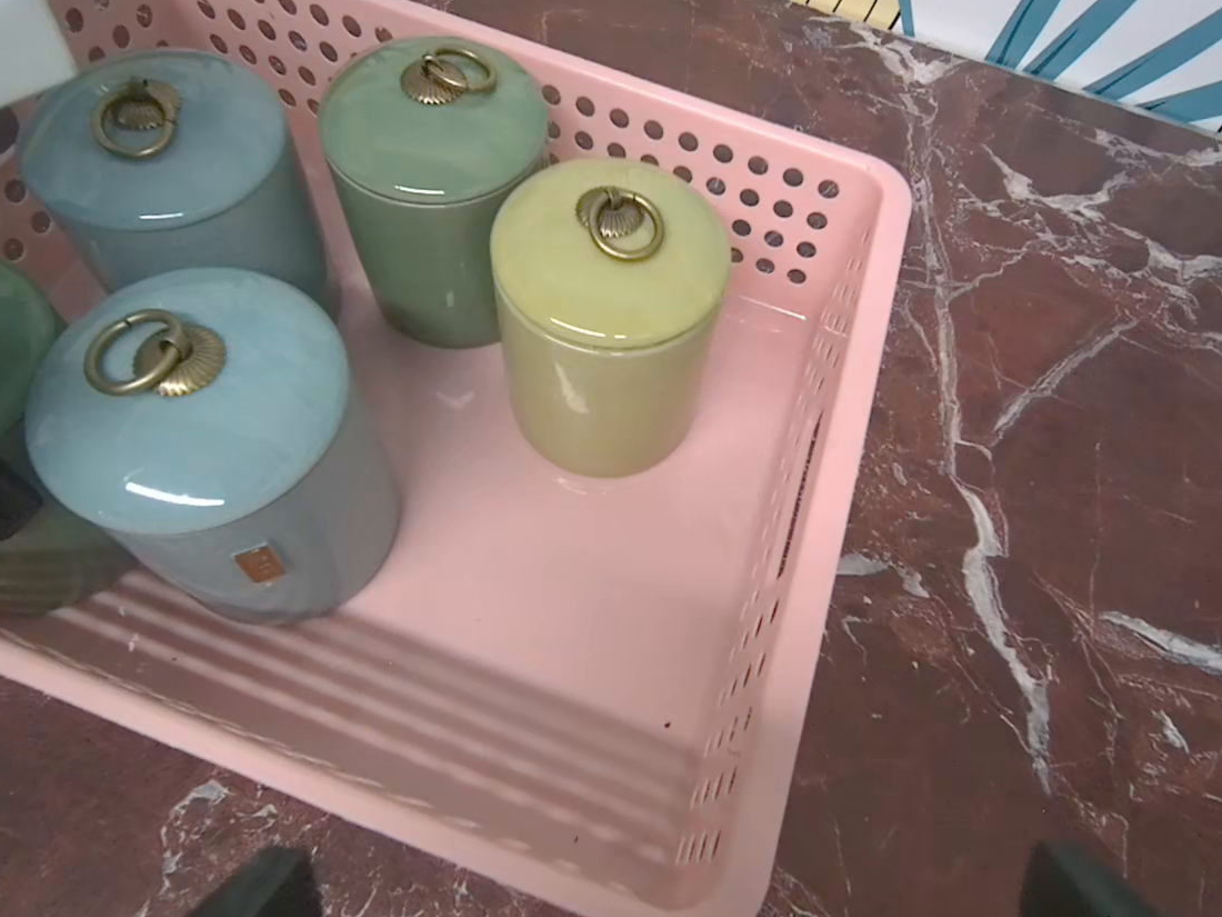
Prompt: What width must the gripper clear to close on the yellow-green tea canister at (608,240)? Report lengths in centimetres. Answer in a sentence.
Response: Width-wise, the yellow-green tea canister at (608,240) comes in at 7.1 cm.

